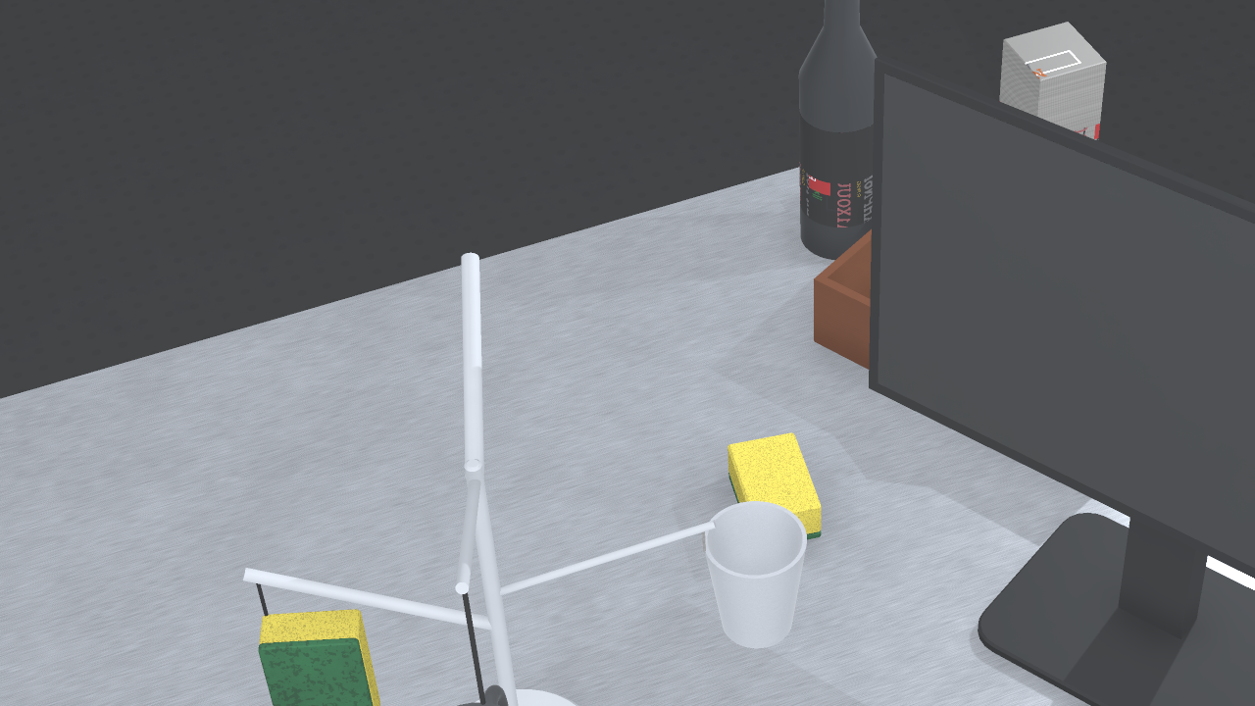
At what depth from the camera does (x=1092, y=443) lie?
164.6cm

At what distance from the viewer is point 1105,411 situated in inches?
63.65

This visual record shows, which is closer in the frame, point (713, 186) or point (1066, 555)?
point (1066, 555)

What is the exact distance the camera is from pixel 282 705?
157.7cm

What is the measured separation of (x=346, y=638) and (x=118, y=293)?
6.342 ft

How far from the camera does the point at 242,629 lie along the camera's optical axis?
5.914 ft

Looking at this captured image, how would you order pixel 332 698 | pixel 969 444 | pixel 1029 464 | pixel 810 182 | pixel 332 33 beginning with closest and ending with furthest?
pixel 332 698 < pixel 1029 464 < pixel 969 444 < pixel 810 182 < pixel 332 33

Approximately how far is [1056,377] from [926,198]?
0.534 feet

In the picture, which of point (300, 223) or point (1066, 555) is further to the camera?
point (300, 223)

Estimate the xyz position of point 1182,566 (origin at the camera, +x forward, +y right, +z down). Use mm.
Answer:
(1674, 417, 160)

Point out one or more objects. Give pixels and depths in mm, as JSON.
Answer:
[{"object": "sponge", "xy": [776, 478], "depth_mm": 1836}]

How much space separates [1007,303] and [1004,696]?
0.312 meters

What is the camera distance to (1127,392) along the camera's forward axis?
5.219ft

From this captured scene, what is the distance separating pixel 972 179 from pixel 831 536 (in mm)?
389

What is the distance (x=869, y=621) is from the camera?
5.804 ft

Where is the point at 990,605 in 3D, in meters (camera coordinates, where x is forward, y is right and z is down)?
(1.760, 0.287, 0.199)

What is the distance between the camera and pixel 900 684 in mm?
1721

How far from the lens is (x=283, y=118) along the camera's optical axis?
365.9 centimetres
